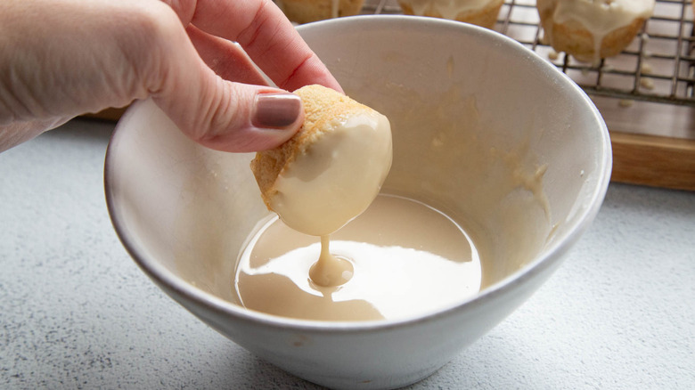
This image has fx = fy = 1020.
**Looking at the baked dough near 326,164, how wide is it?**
~4.3 centimetres.

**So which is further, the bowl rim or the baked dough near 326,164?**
The baked dough.

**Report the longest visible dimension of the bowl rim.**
~12.5 centimetres.

